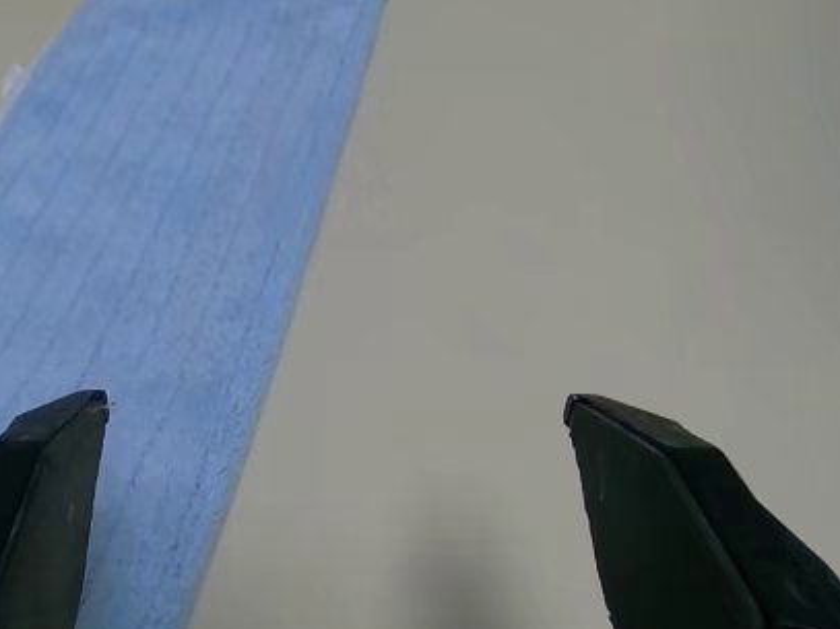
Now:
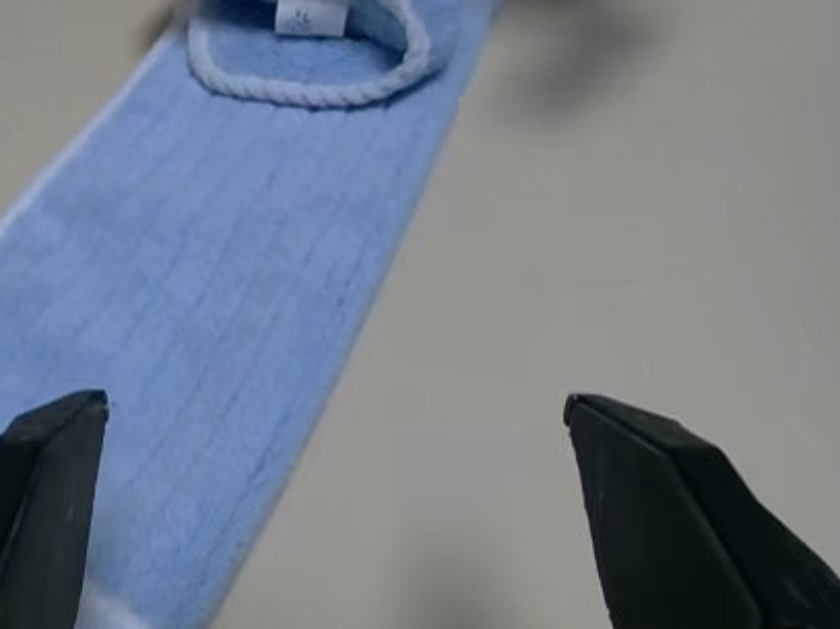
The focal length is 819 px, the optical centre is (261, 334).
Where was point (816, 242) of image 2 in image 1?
[746, 171]
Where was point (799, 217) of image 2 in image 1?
[729, 147]
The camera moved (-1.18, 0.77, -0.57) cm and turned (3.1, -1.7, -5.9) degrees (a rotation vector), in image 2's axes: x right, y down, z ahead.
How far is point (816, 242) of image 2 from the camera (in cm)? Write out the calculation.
Same point in image 1: (746, 171)
Lens distortion: small
Without the rotation = (746, 171) rotated by (-3.1, 1.7, 5.9) degrees = (788, 266)
Disparity in x = 788 - 816 = -28 px
Pixels from centre = 788 - 261 = 527 px
Depth = (focal length · move right - pixels from centre · move ahead) / disparity = (819 · (-1.18) - 527 · (-0.57)) / (-28) = (-966.42 - (-300.39)) / (-28) = -666.03 / (-28) = 23.8 cm
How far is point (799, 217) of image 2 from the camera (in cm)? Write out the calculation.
Same point in image 1: (729, 147)
Lens distortion: small
Without the rotation = (729, 147) rotated by (-3.1, 1.7, 5.9) degrees = (772, 241)
Disparity in x = 772 - 799 = -27 px
Pixels from centre = 772 - 261 = 511 px
Depth = (focal length · move right - pixels from centre · move ahead) / disparity = (819 · (-1.18) - 511 · (-0.57)) / (-27) = (-966.42 - (-291.27)) / (-27) = -675.15 / (-27) = 25.0 cm
